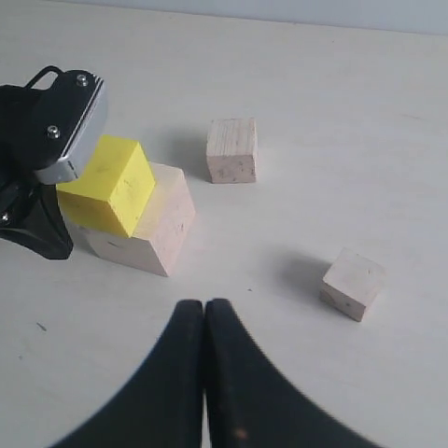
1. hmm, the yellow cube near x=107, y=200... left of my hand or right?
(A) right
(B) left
(B) left
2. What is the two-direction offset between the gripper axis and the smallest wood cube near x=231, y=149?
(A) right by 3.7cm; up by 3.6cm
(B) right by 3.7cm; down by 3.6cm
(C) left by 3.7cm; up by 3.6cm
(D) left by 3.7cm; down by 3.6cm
(B) right by 3.7cm; down by 3.6cm
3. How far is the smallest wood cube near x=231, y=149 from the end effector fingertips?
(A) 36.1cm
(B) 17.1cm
(A) 36.1cm
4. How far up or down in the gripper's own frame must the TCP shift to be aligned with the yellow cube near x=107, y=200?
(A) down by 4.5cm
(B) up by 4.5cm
(A) down by 4.5cm
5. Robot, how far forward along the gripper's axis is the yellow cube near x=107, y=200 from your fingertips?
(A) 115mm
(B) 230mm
(B) 230mm
